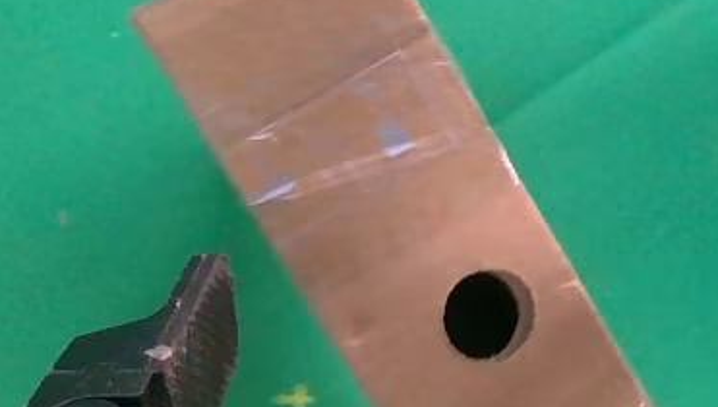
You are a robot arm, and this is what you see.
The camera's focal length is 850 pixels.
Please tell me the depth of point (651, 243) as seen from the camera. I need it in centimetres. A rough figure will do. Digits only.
42
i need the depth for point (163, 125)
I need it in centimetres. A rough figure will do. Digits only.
38
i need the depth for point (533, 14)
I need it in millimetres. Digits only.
401
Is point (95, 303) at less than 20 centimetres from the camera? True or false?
False.
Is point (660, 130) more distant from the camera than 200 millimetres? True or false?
True.
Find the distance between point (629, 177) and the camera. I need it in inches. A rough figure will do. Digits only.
16
